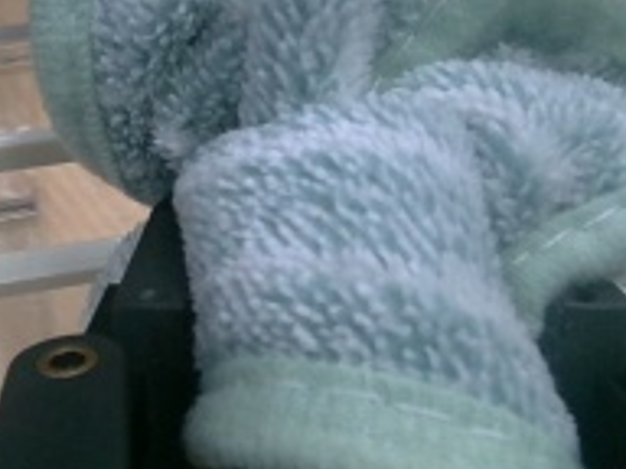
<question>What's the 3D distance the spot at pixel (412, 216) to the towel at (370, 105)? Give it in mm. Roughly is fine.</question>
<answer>14 mm</answer>
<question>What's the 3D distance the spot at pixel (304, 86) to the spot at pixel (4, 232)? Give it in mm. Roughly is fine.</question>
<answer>191 mm</answer>
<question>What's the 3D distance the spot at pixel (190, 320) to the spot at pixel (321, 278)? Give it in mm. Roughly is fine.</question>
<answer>16 mm</answer>
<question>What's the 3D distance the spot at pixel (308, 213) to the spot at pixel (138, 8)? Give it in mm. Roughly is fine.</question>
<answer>32 mm</answer>
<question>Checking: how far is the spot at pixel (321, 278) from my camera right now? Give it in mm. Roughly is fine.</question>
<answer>68 mm</answer>
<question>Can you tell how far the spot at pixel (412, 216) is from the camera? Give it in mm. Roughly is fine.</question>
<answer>70 mm</answer>
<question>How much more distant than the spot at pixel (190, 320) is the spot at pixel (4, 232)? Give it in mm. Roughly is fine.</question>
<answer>161 mm</answer>
